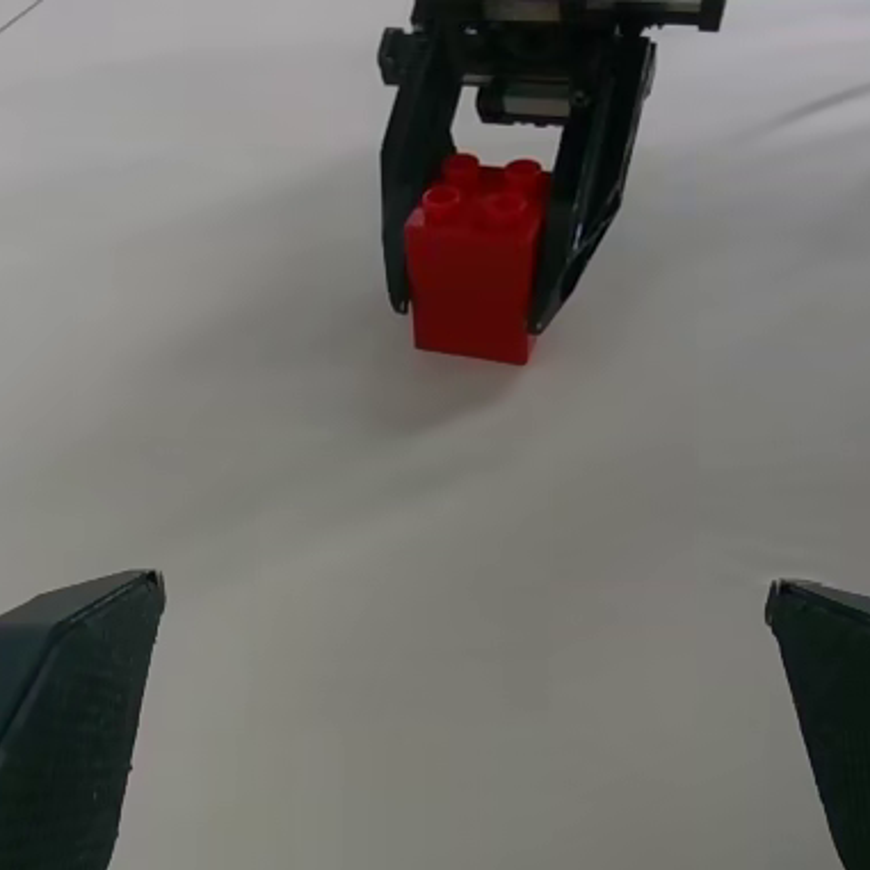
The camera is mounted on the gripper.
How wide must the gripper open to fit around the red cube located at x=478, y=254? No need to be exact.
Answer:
3 centimeters.
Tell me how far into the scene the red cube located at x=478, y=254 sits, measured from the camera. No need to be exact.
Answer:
22 centimeters.
